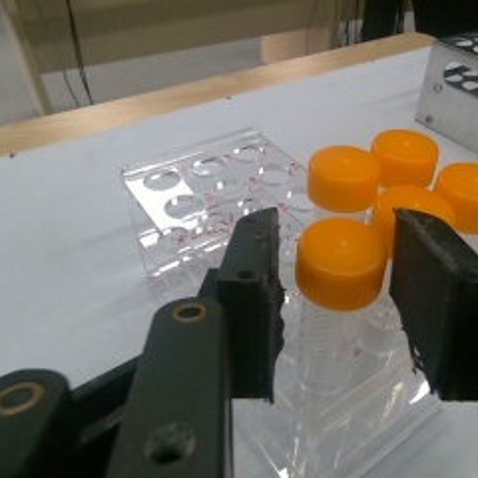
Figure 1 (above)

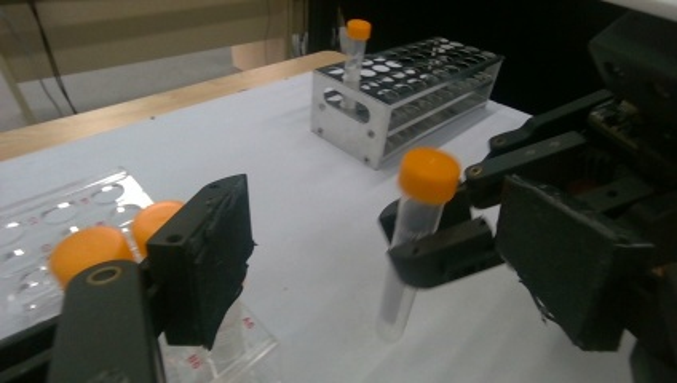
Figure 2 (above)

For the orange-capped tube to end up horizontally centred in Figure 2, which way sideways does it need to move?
Right
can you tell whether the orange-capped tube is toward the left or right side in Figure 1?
Right
